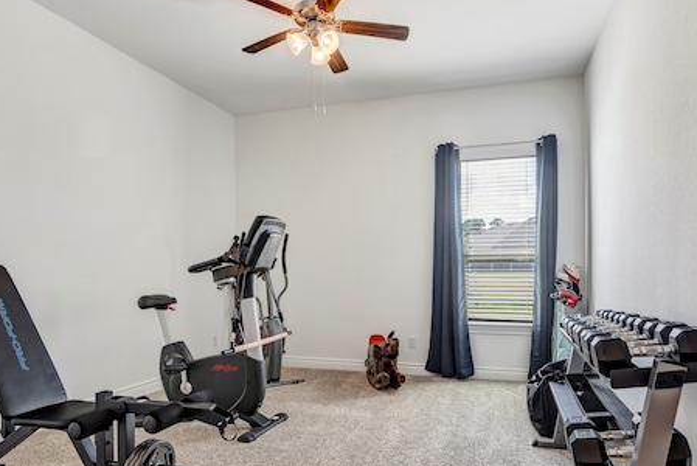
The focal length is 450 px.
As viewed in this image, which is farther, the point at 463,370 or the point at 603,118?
the point at 463,370

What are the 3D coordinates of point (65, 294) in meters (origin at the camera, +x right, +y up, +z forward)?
(-1.90, -0.42, 3.08)

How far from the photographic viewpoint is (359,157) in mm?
4605

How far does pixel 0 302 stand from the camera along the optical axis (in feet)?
7.08

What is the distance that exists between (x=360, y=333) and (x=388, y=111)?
2.23 metres

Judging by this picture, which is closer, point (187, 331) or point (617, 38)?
point (617, 38)

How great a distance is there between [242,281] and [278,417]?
0.95m

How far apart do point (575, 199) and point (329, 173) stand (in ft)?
7.68

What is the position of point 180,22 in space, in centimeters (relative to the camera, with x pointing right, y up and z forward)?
(-114, 142, 323)

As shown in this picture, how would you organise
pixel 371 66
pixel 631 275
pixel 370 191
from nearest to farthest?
pixel 631 275 < pixel 371 66 < pixel 370 191

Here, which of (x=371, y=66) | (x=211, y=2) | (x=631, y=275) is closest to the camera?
(x=631, y=275)

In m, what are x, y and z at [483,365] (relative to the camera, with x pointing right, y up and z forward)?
(1.26, -1.24, 4.04)

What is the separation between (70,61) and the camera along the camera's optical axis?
3.27 metres

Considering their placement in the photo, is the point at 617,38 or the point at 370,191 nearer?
the point at 617,38

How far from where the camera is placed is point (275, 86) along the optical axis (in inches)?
169

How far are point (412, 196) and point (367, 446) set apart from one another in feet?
8.24

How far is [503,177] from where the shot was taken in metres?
4.16

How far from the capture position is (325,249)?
183 inches

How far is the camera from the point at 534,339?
380cm

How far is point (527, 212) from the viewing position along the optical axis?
408 centimetres

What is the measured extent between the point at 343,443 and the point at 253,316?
3.16ft

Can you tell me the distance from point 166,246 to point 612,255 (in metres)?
3.54

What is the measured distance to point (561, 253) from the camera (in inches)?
154
